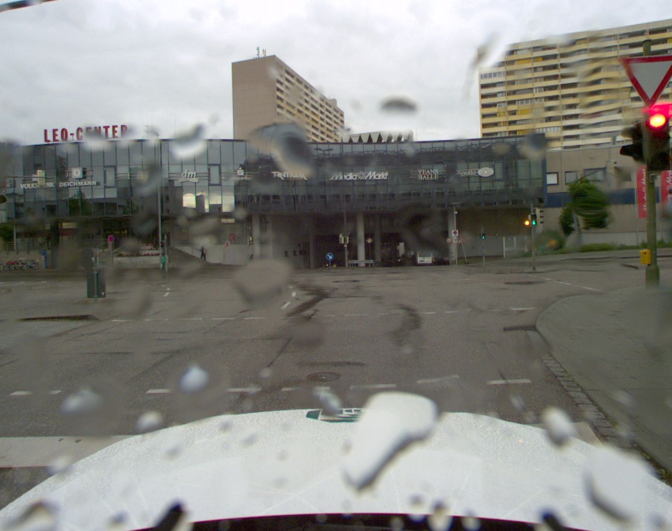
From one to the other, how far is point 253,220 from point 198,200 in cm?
641

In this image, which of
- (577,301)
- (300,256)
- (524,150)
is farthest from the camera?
(300,256)

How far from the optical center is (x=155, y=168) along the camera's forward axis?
1665 inches

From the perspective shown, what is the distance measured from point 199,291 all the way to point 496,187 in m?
37.5

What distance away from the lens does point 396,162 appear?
4695cm

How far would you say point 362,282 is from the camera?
60.3ft

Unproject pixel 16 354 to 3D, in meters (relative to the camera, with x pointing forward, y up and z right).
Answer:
(6.63, -1.24, -4.56)

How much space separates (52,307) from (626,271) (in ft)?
67.3

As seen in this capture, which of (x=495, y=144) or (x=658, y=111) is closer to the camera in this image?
(x=658, y=111)

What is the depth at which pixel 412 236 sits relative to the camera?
221 feet

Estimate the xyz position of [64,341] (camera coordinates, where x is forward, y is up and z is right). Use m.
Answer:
(7.47, -1.19, -4.38)

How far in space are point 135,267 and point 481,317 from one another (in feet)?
130

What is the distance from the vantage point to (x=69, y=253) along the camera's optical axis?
153ft

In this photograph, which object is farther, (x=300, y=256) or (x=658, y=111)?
(x=300, y=256)

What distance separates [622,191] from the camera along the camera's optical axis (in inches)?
1938

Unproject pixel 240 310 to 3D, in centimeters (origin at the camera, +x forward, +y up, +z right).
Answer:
(1078, -101, -224)

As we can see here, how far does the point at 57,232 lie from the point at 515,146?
4745 centimetres

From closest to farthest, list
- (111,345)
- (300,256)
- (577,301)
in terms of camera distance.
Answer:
1. (111,345)
2. (577,301)
3. (300,256)

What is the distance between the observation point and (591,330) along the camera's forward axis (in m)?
7.03

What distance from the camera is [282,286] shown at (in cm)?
1800

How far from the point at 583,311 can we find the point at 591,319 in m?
1.04

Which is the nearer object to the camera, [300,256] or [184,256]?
[184,256]

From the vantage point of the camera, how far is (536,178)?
45.3 meters
